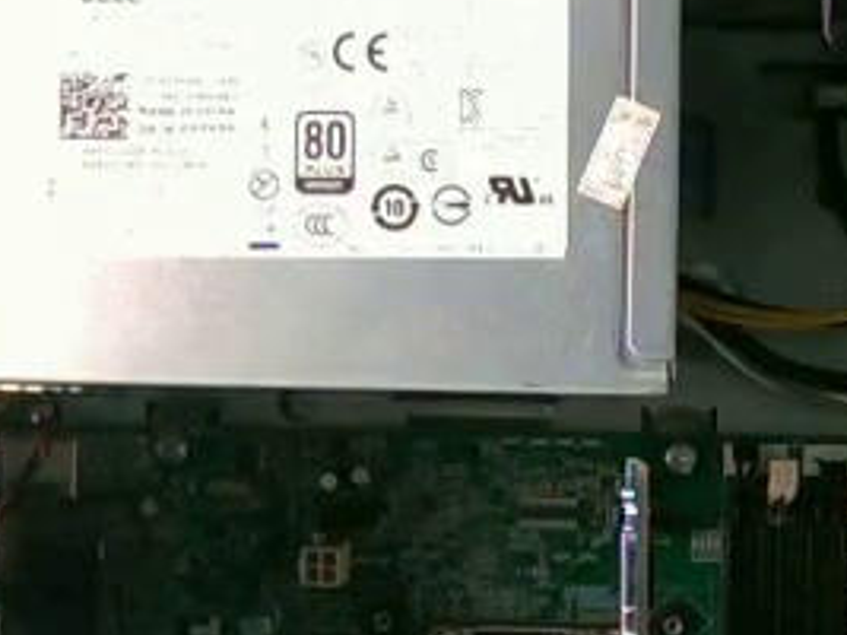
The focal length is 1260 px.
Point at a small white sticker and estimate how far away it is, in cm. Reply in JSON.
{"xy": [632, 122], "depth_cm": 18.2}
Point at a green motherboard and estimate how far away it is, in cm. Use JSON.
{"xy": [363, 627], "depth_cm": 32.4}
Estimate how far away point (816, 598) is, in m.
0.314
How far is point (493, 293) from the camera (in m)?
0.182
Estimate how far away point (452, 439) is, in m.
0.326
